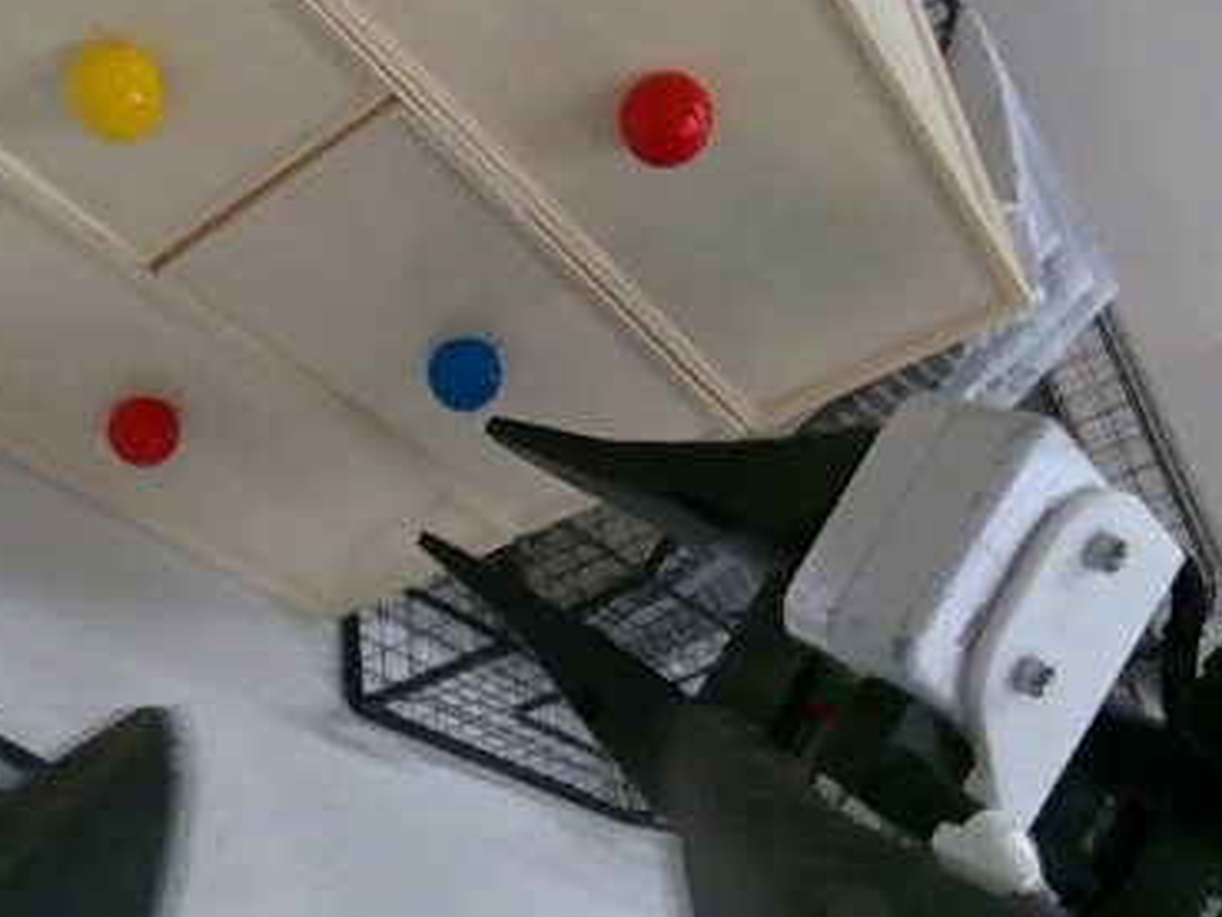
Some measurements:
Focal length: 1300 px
**Question:** If this image were projected onto a thin translucent screen, which side of the yellow knob at column 117, row 91 would the blue knob at column 466, row 373 seem to be on, right or left, to someone standing beside the projector?
**Answer:** right

**Question:** Sweeping your eyes right to left across the picture, which one do you see second, the blue knob at column 466, row 373 or the yellow knob at column 117, row 91?
**Answer:** the yellow knob

